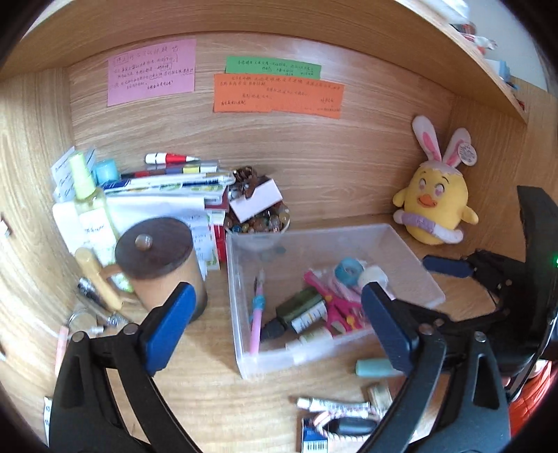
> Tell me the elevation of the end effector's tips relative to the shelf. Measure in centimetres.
~14.5 centimeters
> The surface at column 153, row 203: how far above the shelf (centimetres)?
~14.2 centimeters
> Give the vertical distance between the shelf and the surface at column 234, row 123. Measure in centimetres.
~19.2 centimeters
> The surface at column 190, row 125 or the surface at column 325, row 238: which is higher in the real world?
the surface at column 190, row 125
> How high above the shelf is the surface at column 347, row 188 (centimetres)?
~7.1 centimeters
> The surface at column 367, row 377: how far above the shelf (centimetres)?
~0.0 centimeters
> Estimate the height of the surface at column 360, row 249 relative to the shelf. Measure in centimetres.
~3.0 centimeters
